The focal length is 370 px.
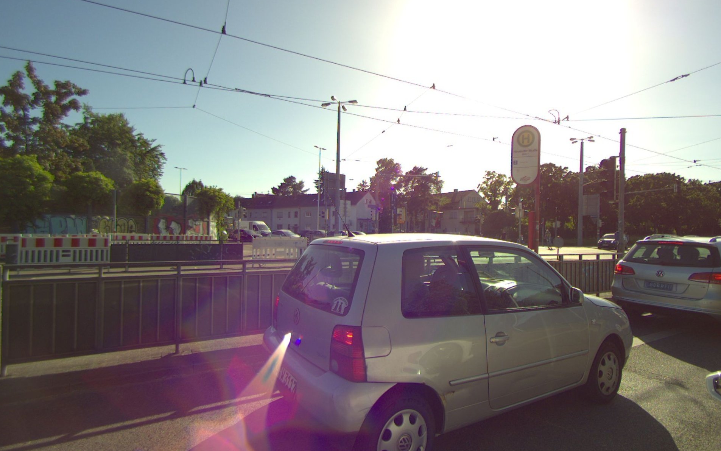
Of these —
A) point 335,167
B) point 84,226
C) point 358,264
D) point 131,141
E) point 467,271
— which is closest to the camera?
point 358,264

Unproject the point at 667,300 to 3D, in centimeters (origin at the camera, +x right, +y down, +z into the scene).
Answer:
(478, 113, 575)

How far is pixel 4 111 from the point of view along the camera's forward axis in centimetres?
2176

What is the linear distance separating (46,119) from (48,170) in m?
2.89

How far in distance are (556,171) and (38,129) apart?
2713 inches

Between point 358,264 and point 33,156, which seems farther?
point 33,156

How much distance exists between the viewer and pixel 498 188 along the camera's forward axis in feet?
236

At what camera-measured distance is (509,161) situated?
7.69 meters

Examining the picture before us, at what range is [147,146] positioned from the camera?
45.7 m

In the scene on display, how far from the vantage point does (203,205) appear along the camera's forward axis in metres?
27.2

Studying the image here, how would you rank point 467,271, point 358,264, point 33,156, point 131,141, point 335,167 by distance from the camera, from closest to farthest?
point 358,264, point 467,271, point 33,156, point 335,167, point 131,141

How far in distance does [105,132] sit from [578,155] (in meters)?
55.0

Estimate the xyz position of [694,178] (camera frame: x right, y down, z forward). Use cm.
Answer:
(7024, -944, 7791)

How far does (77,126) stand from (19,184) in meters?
28.4

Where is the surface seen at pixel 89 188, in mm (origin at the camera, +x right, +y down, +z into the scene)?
(-13955, -1854, 19351)

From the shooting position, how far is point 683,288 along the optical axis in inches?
223

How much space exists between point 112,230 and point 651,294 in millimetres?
20694

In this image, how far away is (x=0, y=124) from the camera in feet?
70.3

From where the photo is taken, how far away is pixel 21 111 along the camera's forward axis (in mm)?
21804

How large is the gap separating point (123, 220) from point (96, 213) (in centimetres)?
137

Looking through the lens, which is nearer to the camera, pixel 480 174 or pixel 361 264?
pixel 361 264

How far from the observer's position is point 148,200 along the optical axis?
21.9m
